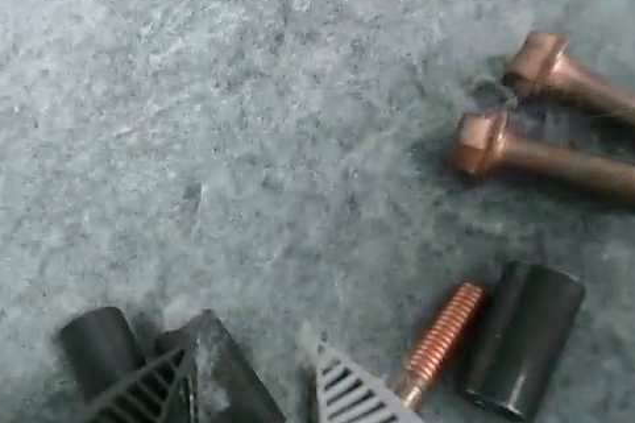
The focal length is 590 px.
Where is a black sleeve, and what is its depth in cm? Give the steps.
Location: (522, 339)
Edges: (493, 408), (549, 267)
Apparent size = √((549 − 493)² + (408 − 267)²) = 152 px
Physical size ≈ 3.4 cm
Depth = focal length × physical size / apparent size = 590 × 3.4 / 152 = 13.2 cm
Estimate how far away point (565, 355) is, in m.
0.140
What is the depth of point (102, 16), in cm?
19.0
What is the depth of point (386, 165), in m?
0.159
